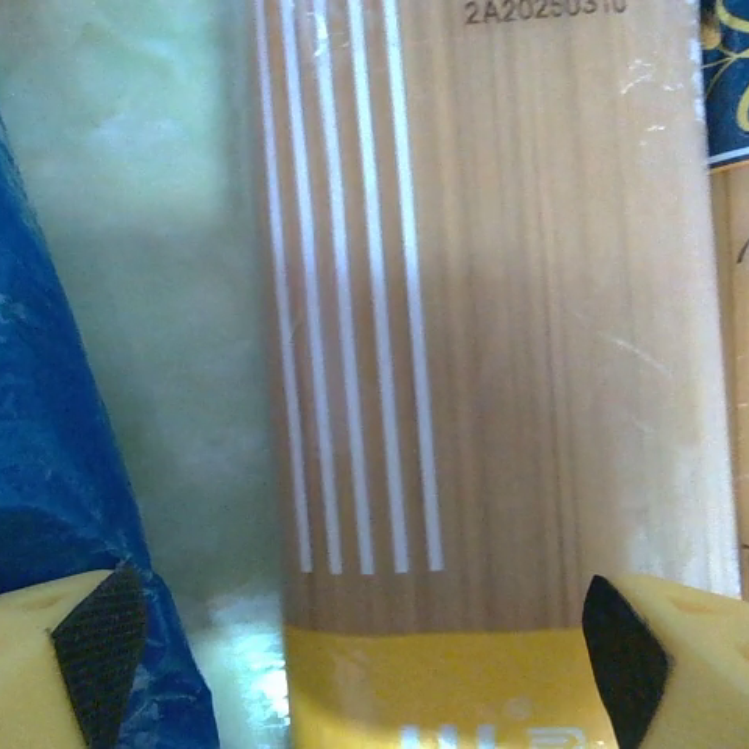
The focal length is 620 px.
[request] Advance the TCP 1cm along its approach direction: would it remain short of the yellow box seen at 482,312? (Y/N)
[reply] Y
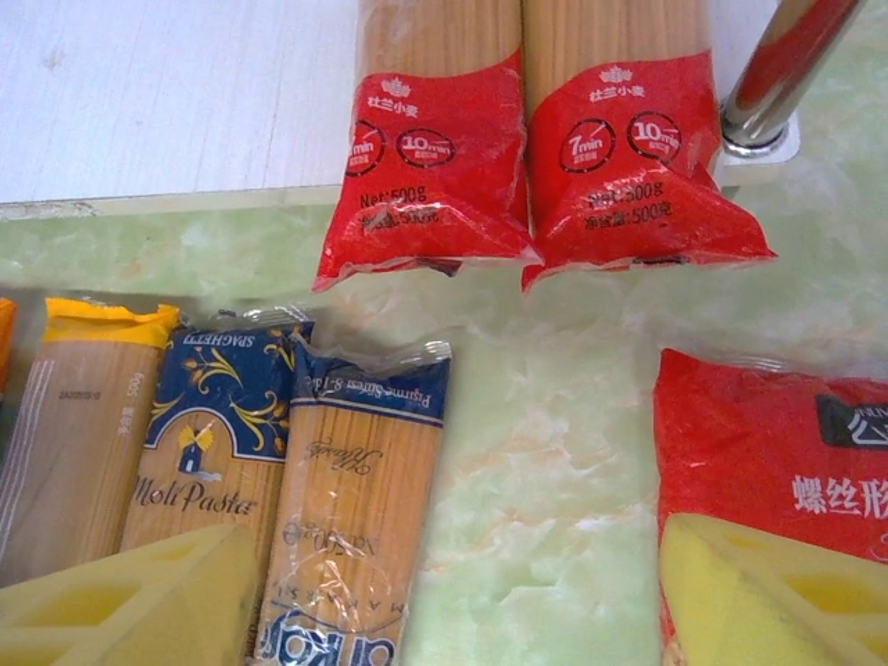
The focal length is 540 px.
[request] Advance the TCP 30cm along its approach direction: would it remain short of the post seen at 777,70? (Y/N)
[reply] N
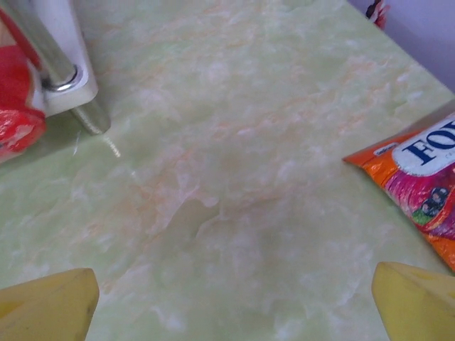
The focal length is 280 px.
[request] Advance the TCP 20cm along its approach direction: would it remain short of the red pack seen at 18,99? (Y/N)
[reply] N
